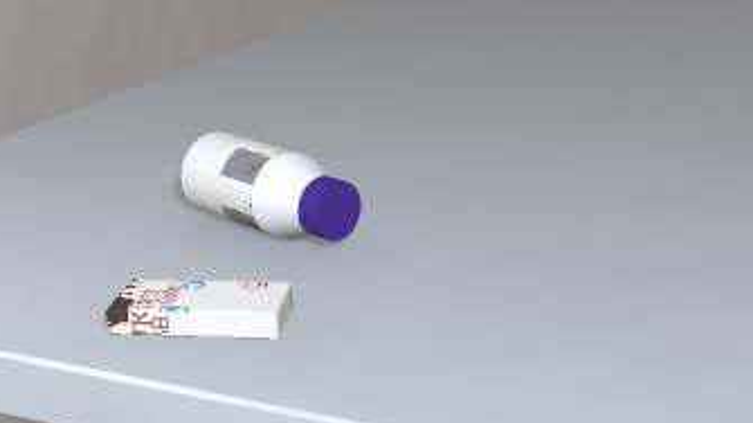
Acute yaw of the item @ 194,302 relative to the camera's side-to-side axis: 7 degrees
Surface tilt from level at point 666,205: 0 degrees
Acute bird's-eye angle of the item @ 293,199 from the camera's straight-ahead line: 43 degrees
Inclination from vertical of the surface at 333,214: 0 degrees
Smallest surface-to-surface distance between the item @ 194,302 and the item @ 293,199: 0.06 m
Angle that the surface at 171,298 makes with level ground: 0 degrees
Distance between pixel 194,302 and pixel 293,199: 0.10 m
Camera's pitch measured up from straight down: 71 degrees
